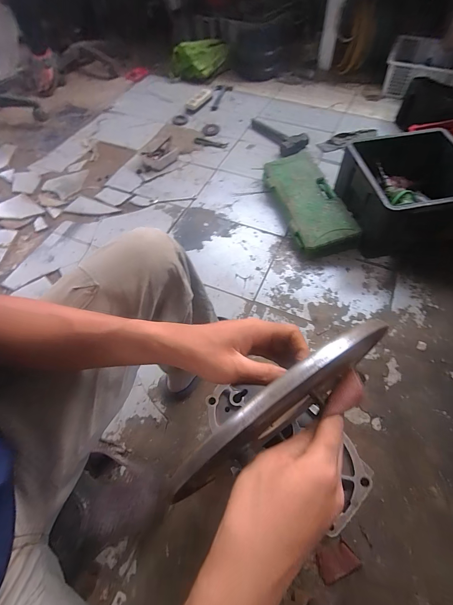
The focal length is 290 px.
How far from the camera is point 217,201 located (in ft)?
3.88

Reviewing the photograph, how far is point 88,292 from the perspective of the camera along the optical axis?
356 mm

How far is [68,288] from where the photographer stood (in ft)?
1.18

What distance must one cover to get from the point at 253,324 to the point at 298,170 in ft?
3.40

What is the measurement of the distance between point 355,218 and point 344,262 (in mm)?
148

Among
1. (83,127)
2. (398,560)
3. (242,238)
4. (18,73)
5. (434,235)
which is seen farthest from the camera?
(18,73)

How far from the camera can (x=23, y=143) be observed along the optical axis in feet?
4.82

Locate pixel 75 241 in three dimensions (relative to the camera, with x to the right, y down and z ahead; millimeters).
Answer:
(-540, -222, 1095)

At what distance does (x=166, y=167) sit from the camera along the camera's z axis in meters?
1.30

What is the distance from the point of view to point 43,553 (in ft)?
1.12

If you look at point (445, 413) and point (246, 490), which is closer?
point (246, 490)

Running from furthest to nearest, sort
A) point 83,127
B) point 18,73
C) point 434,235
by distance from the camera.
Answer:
point 18,73 > point 83,127 > point 434,235

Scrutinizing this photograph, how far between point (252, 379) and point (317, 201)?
94.1 cm

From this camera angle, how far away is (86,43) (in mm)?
1697

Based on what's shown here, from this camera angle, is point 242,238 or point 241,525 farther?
point 242,238

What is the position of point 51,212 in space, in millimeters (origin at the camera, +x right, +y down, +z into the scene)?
(-676, -354, 1191)

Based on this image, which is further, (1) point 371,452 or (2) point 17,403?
(1) point 371,452

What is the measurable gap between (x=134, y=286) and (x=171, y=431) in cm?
49.5

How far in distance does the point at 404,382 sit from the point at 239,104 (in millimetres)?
1605

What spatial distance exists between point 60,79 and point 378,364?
82.43 inches

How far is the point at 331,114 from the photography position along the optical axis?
1455 millimetres

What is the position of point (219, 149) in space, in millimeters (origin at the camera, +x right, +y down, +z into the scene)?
(-22, -724, 1378)

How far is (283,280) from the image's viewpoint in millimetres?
952
